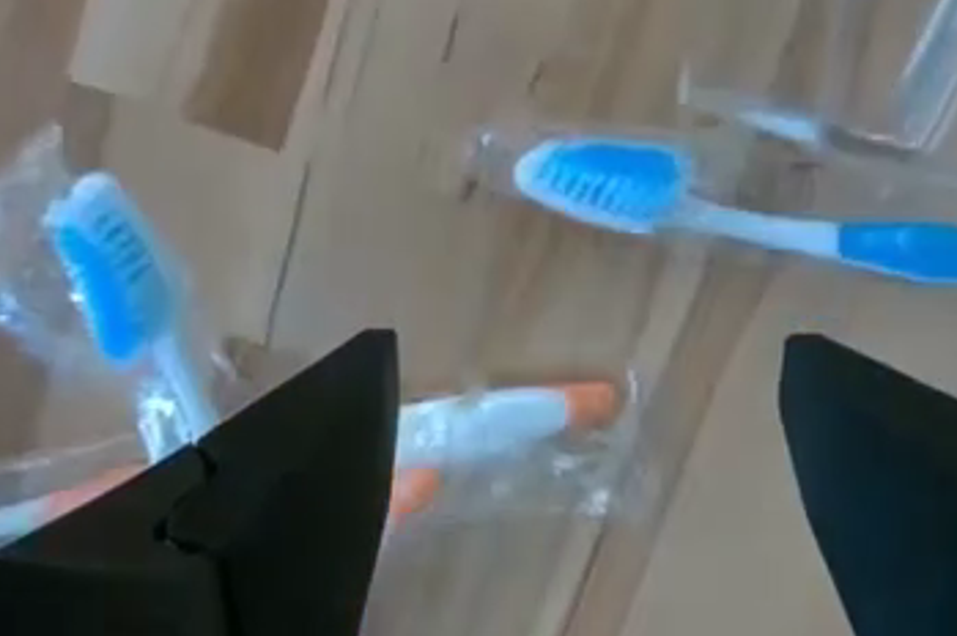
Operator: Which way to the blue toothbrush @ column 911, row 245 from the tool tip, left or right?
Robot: Right.
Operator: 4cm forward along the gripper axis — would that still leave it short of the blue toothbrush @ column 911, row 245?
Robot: Yes.
